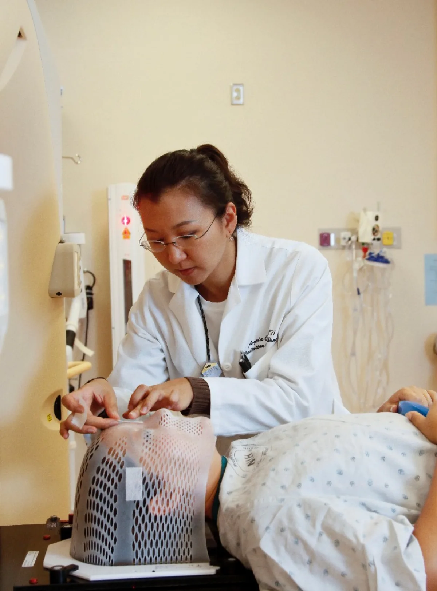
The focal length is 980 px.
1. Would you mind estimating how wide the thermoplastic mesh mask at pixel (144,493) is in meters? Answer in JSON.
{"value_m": 0.26}
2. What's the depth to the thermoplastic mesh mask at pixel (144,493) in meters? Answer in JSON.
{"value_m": 1.46}
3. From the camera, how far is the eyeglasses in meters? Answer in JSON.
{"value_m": 1.80}
